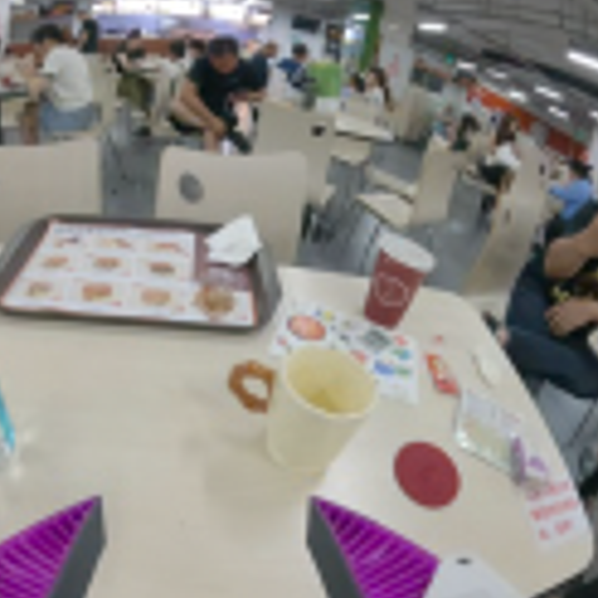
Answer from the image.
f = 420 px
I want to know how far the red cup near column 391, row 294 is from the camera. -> About 0.629 meters
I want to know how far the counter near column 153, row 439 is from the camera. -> About 0.387 meters
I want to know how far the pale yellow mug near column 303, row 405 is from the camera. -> About 0.346 meters
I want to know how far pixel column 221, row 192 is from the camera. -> About 0.877 meters
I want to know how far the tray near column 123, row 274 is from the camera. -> About 0.593 meters
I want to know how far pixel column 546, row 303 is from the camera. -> About 1.244 meters
